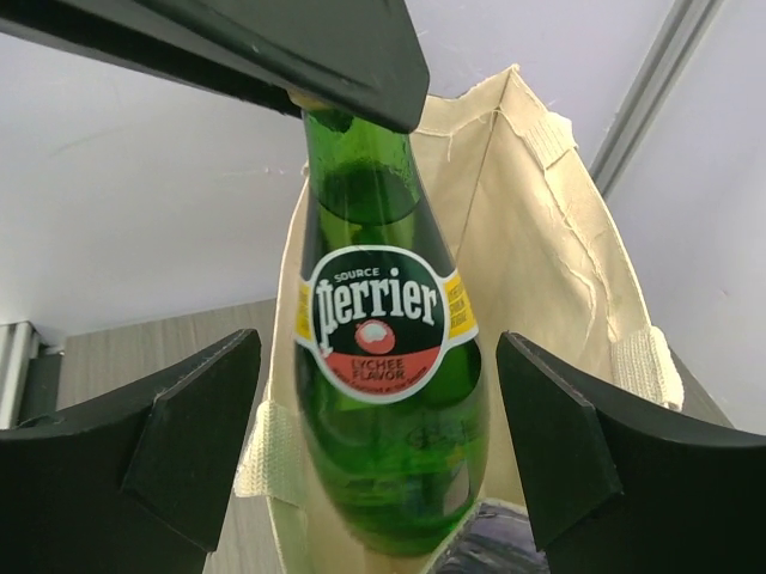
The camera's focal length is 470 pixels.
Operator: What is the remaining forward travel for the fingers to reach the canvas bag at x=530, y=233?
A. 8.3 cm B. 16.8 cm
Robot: B
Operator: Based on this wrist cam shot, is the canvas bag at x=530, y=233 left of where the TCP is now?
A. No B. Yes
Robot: A
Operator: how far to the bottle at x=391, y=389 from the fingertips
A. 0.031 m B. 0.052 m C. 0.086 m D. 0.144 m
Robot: A
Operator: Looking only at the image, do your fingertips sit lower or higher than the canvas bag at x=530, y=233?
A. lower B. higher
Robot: A
